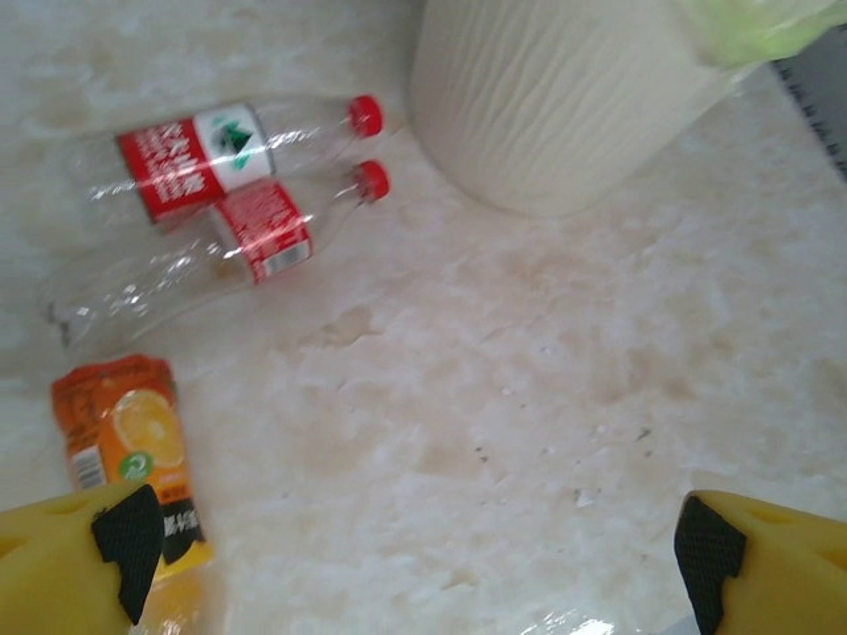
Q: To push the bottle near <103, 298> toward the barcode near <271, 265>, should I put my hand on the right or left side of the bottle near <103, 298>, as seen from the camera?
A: Left
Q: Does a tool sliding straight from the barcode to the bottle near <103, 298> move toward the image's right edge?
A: No
